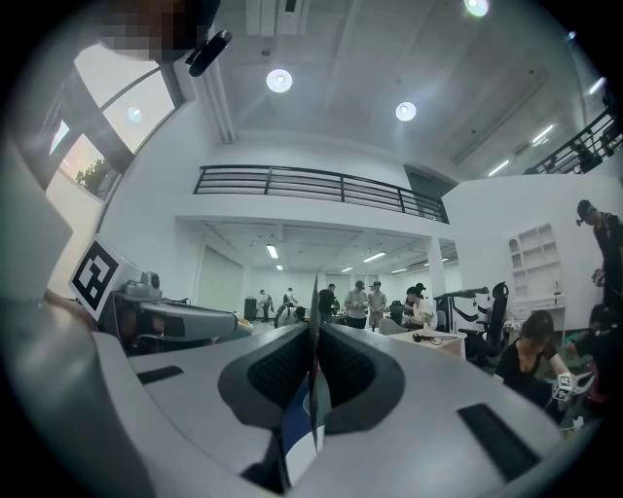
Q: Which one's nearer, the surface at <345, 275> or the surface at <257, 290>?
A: The surface at <257, 290>
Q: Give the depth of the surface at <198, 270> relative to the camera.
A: About 3.34 metres
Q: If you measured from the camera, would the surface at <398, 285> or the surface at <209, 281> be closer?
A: The surface at <209, 281>
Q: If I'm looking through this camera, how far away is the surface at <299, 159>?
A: About 3.56 metres
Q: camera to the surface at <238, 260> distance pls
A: About 6.08 metres
